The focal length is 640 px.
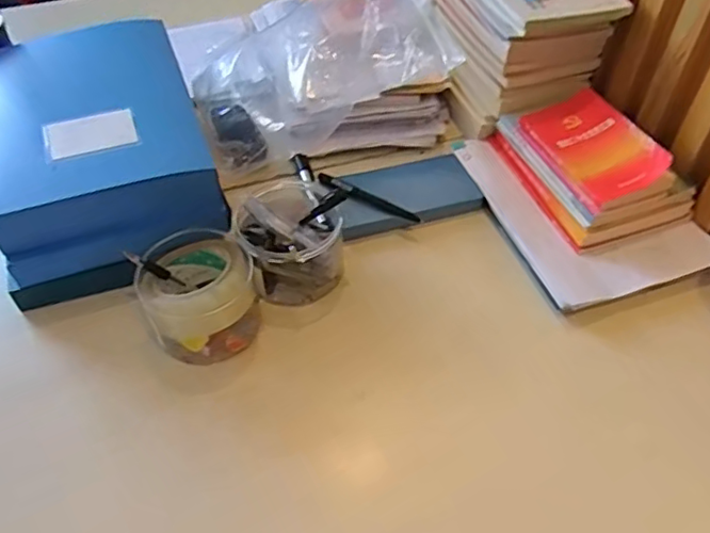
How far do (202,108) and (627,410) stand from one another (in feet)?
2.32

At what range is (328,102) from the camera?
2.860 ft

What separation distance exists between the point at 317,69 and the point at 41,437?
590 mm

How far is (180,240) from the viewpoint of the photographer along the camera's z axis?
2.286 feet

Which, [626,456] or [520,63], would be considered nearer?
[626,456]

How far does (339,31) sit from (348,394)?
0.55 metres

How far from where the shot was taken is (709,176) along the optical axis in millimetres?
746

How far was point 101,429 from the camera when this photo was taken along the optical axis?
668 mm

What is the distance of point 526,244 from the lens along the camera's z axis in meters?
0.77

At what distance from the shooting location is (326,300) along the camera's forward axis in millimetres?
738

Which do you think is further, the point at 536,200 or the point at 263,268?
the point at 536,200

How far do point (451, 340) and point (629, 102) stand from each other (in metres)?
0.42

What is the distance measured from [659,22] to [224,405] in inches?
26.30

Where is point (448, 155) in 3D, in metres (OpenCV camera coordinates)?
(0.127, -0.152, 0.865)

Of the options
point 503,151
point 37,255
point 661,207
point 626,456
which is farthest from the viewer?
point 503,151

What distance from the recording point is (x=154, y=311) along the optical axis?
2.086ft

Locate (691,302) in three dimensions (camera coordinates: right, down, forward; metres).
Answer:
(0.388, 0.041, 0.733)

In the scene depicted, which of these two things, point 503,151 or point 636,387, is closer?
point 636,387

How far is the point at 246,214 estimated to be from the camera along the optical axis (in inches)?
28.61

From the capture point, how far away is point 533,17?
2.497 feet

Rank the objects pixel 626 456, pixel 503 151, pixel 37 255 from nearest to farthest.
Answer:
pixel 626 456 → pixel 37 255 → pixel 503 151

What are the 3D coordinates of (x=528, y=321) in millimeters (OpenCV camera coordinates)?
(193, 61, 710)

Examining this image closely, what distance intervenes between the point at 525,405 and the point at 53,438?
491 millimetres
